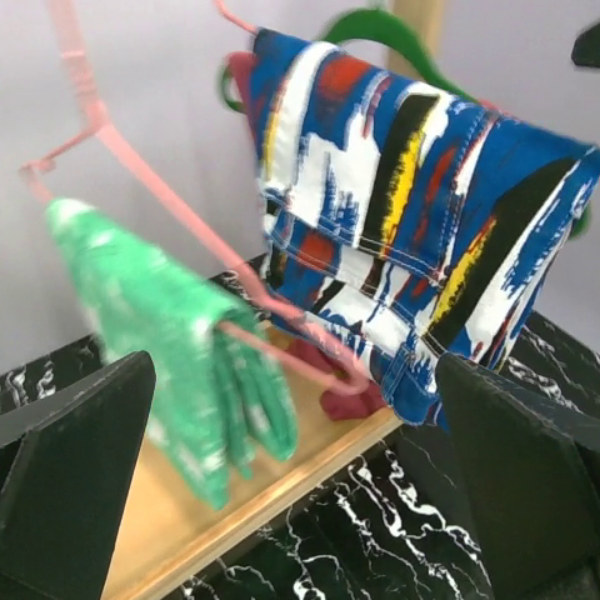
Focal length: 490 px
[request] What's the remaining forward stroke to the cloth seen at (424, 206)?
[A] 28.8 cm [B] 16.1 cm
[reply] [B] 16.1 cm
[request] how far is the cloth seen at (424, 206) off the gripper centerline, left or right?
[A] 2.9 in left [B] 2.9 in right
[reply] [B] 2.9 in right
